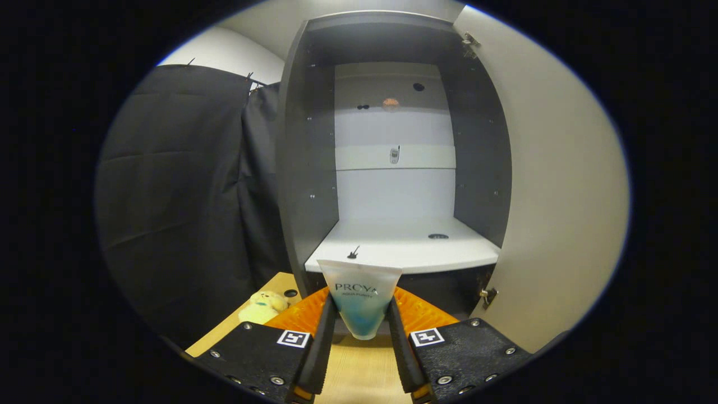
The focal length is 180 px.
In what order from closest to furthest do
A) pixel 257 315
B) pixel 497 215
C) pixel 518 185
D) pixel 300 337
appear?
pixel 300 337 < pixel 518 185 < pixel 497 215 < pixel 257 315

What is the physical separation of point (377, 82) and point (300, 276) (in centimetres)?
58.7

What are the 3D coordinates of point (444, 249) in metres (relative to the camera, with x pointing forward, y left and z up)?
(0.281, -0.136, -0.078)

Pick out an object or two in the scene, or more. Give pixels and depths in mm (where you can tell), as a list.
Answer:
- pale plush toy (263,306): 392 mm
- wooden table (359,370)
- cabinet door (555,184)
- translucent squeeze tube (360,297): 103 mm
- hinge (470,44)

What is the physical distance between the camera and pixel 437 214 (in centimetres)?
48.3

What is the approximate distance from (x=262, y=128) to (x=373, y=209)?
28.39 inches

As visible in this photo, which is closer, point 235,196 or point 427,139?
point 427,139

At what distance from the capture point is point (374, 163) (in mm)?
463

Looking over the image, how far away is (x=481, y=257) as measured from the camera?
0.769ft

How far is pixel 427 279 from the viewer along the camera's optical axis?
45.0cm

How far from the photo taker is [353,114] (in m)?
0.442

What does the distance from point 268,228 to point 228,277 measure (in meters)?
0.365

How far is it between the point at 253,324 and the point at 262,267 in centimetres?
91.7

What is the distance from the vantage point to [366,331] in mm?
124

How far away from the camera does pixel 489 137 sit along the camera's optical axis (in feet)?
0.825

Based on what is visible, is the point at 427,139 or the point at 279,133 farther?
the point at 427,139

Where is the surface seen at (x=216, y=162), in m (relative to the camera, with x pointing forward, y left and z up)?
(0.634, 0.693, 0.254)

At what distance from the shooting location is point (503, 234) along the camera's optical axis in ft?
0.773
